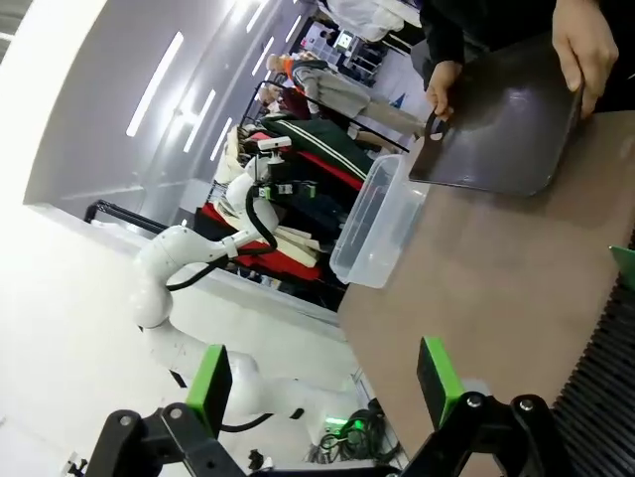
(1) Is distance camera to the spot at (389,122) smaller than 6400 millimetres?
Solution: Yes.
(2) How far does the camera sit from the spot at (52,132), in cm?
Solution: 171.9
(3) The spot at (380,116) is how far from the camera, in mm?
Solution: 3218
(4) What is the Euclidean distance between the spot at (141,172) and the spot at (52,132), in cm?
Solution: 211.0
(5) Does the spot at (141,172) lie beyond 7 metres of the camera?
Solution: No.
